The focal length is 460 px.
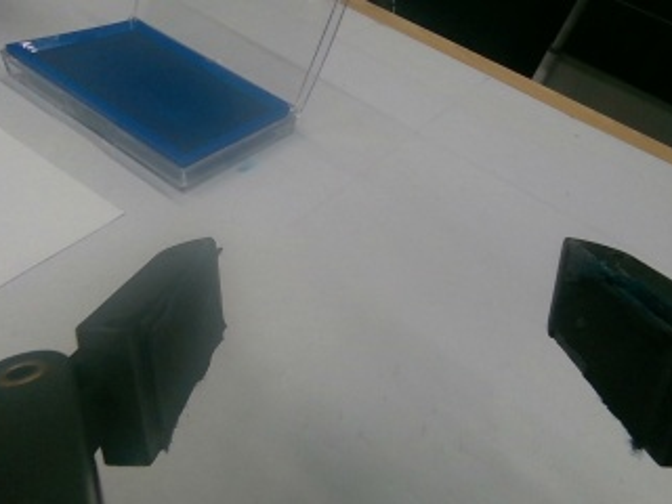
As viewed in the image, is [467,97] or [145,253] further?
[467,97]

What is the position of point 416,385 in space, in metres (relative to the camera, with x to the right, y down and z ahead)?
(0.031, 0.051, 0.173)

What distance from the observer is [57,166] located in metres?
0.214

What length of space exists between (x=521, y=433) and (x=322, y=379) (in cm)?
7.7

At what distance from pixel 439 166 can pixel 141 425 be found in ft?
0.806

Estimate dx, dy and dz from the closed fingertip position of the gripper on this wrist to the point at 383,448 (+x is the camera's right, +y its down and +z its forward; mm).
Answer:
(4, 58, 42)

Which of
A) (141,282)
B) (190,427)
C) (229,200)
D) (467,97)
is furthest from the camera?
(467,97)

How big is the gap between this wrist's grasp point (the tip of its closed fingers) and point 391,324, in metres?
0.082

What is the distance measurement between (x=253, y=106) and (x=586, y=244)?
0.209 m

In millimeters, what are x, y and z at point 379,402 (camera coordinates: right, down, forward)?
(16, 55, 165)

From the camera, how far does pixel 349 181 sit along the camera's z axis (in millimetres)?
253

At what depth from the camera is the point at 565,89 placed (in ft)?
5.032

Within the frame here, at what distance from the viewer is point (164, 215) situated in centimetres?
20.7

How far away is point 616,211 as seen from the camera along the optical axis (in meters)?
0.291

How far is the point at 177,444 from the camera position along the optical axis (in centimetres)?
14.2

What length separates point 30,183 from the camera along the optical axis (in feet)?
0.665

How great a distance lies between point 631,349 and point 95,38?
311 mm

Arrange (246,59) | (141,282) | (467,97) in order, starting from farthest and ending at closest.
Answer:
(467,97)
(246,59)
(141,282)

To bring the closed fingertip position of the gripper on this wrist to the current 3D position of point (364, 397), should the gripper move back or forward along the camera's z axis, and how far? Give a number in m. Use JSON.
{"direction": "forward", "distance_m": 0.053}

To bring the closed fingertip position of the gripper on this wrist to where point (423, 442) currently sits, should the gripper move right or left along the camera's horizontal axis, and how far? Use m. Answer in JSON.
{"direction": "right", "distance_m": 0.018}

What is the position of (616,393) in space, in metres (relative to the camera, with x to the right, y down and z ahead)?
(0.050, 0.026, 0.080)

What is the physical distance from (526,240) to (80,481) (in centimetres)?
24.4

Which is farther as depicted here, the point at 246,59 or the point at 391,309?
the point at 246,59

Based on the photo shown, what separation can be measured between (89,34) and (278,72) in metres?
0.117

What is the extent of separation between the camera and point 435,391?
0.173m

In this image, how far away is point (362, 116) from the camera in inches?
12.03
